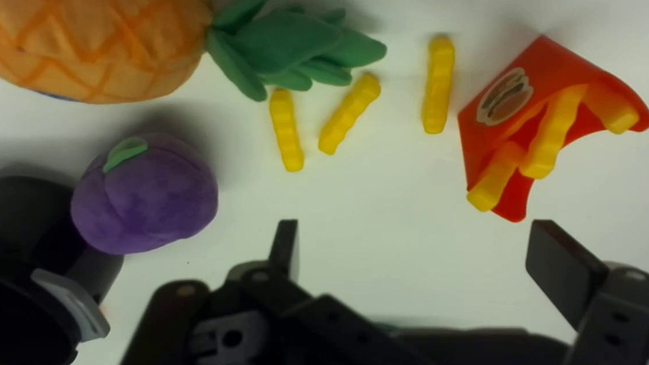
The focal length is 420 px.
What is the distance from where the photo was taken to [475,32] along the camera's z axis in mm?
221

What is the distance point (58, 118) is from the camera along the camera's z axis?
10.27 inches

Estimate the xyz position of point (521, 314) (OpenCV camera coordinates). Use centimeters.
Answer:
(18.0, 12.1, 38.7)

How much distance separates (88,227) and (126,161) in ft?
0.143

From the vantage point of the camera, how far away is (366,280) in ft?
1.178

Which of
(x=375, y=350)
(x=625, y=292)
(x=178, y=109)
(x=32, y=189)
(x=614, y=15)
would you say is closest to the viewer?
(x=375, y=350)

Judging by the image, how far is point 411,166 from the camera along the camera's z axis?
0.279m

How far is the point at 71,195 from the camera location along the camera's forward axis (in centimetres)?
29.0

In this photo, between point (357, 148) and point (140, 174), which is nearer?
point (140, 174)

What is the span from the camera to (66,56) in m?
0.153

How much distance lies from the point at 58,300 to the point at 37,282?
1.6cm

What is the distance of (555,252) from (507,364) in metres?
0.067

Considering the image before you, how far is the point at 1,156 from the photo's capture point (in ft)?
0.921

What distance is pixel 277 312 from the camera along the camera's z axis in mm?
98

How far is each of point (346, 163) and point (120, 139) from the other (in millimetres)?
145

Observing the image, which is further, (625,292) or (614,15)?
(614,15)

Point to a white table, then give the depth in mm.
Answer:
(372, 205), 303 mm

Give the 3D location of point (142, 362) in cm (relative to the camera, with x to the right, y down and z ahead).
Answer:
(-3.7, 3.6, 8.6)
